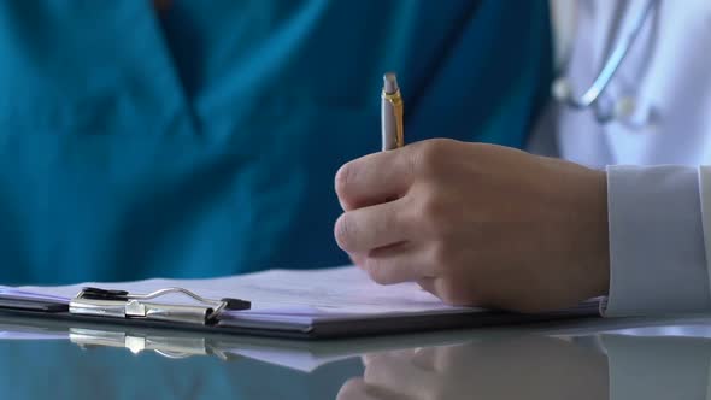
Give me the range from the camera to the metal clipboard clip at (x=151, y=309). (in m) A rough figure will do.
0.70 m or so.
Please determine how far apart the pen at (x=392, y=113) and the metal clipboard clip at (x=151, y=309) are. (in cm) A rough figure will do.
Around 16 cm.
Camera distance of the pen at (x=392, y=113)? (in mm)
Somewhere near 772 mm.
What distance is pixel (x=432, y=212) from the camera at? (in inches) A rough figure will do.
About 30 in.
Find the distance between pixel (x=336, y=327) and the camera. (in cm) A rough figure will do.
It's about 68 cm away.
